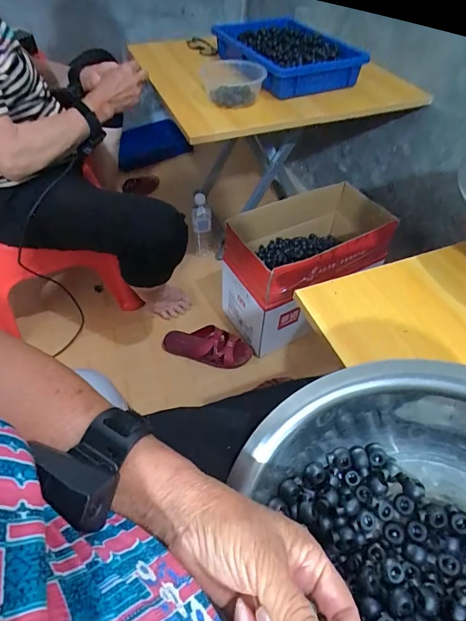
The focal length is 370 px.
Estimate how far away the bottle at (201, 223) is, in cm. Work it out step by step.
Edges: (201, 192), (201, 255)
True size parallel to the image plane ≈ 20.3 cm
Size in pixels = 255 - 192 = 63 px
Distance = focal length × true size / size in pixels = 370 × 20.3 / 63 = 119.2 cm
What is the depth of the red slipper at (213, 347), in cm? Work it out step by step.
Edges: (168, 333), (251, 357)
True size parallel to the image plane ≈ 23.4 cm
Size in pixels = √((251 - 168)² + (357 - 333)²) = 86 px
Distance = focal length × true size / size in pixels = 370 × 23.4 / 86 = 100.7 cm
